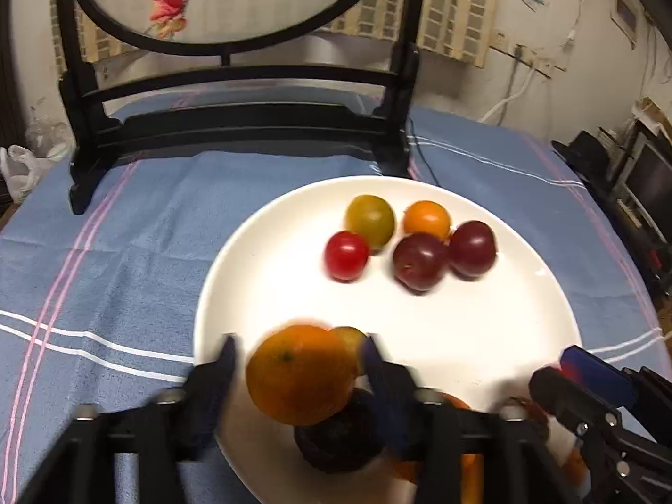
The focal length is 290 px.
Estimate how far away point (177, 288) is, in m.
0.187
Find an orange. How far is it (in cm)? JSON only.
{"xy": [300, 374], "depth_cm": 8.9}
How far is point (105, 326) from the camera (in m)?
0.160
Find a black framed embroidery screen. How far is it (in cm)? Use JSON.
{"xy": [227, 115], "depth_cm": 25.7}
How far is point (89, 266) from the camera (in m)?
0.192
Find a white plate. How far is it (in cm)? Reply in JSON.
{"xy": [514, 336], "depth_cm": 16.5}
